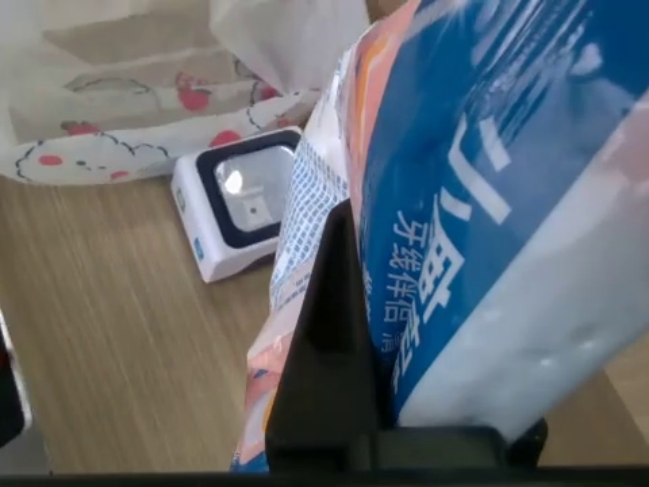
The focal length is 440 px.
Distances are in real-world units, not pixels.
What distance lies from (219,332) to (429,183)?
1.031 ft

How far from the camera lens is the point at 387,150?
0.067 metres

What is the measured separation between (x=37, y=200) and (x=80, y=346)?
0.120m

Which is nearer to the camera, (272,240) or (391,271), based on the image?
(391,271)

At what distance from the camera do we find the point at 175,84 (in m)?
0.421

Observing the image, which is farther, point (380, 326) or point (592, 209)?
point (380, 326)

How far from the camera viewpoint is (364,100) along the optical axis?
7.6 centimetres

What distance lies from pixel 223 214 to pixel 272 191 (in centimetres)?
4.1

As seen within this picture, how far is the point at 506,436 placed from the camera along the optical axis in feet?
0.230

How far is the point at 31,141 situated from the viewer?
0.967ft

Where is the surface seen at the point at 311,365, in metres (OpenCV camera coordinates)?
(-0.002, 0.022, 0.080)

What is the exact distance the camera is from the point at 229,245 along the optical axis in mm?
339

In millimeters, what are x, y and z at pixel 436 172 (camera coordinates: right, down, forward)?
(16, -10, 61)

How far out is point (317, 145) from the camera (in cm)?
13.0

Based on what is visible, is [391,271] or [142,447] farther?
[142,447]

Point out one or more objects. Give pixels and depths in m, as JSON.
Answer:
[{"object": "scanner", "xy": [235, 200], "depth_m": 0.336}, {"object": "packet", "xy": [525, 203], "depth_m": 0.050}]

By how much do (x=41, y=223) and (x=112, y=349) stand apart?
0.367ft

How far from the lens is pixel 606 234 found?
0.047 meters
